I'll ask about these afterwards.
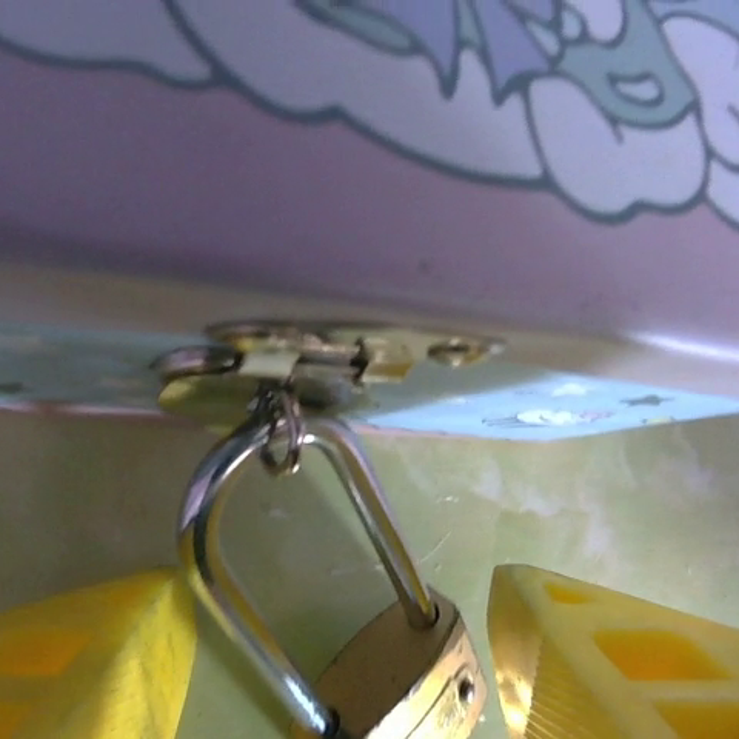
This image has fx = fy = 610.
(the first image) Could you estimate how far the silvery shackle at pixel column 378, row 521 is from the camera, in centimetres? 8.0cm
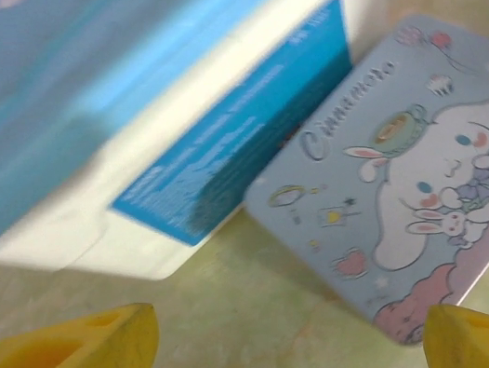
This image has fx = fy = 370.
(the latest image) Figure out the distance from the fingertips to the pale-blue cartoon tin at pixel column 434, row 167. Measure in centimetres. 13.5cm
